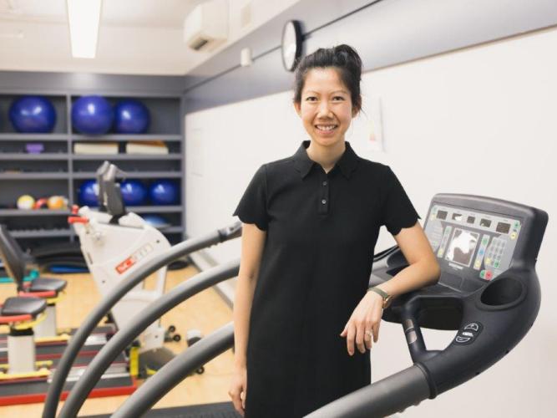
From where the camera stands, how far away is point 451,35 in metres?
2.49

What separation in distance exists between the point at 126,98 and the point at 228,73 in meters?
2.70

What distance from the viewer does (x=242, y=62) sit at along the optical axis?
522 centimetres

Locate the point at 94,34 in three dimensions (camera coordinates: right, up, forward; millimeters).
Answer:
(-1458, 1382, 5152)

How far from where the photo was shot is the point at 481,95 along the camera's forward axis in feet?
7.71

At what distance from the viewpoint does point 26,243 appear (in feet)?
26.0

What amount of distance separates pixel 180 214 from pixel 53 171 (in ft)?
5.47

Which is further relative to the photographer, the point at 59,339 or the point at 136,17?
the point at 136,17

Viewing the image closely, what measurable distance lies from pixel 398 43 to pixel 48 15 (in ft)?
17.8

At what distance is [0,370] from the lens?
4173mm

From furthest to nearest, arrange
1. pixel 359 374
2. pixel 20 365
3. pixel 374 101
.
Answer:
1. pixel 20 365
2. pixel 374 101
3. pixel 359 374

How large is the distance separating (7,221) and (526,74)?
715 cm

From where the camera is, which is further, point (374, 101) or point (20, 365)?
point (20, 365)

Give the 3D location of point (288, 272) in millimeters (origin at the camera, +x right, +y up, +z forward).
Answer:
(24, -151, 1542)

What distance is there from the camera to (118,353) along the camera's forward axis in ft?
8.75

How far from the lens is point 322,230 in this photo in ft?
4.96

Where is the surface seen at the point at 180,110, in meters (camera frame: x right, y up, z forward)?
(-1.26, 1.26, 8.36)

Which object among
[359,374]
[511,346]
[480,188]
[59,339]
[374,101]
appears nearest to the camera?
[511,346]

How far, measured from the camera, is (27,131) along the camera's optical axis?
7.66 m

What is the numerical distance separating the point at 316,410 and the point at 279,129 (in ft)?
10.5

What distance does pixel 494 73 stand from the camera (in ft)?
7.43

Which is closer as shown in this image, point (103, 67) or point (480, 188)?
point (480, 188)

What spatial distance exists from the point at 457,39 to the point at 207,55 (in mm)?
4817
